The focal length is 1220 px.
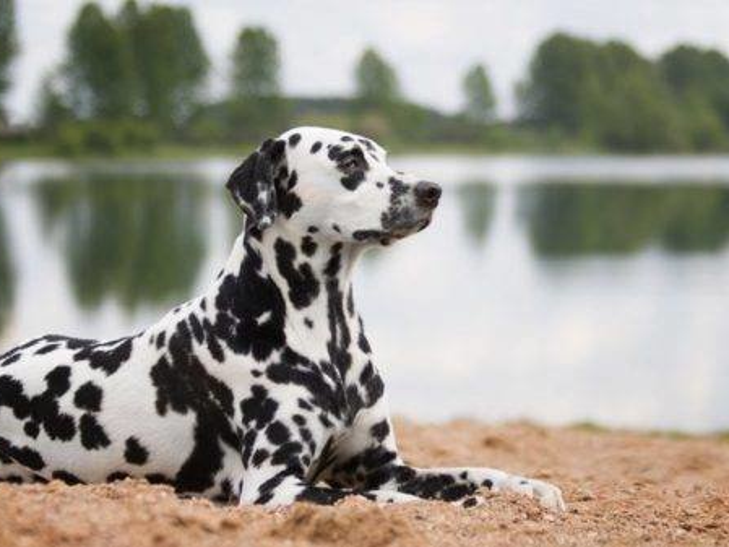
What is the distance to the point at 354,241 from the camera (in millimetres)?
5777

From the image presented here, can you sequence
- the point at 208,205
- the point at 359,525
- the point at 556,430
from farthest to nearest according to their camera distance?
the point at 208,205 → the point at 556,430 → the point at 359,525

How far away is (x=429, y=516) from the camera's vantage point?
5.28 m

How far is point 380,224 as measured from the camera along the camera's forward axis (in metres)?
5.70

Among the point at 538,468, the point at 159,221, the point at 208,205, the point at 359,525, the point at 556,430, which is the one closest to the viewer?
the point at 359,525

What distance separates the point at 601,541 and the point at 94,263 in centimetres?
3187

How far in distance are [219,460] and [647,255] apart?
35.9m

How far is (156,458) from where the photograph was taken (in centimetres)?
598

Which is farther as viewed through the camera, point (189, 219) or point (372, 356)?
point (189, 219)

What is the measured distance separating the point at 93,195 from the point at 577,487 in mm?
61691

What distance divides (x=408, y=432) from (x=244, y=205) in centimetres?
600

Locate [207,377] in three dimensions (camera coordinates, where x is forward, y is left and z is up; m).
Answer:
(5.89, 0.76, -0.50)

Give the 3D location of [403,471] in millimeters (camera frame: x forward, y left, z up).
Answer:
(6036, -192, -977)

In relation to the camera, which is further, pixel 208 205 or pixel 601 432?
pixel 208 205

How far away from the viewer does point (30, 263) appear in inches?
1406

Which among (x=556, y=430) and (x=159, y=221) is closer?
(x=556, y=430)

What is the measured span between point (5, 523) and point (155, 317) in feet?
68.0

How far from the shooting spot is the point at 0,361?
6.56 metres

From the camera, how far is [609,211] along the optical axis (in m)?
57.5

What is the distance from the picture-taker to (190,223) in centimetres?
4872

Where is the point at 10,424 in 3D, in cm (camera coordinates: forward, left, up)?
(628, 182, -78)

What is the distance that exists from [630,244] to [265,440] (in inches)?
1567

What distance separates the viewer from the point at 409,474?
19.8 ft
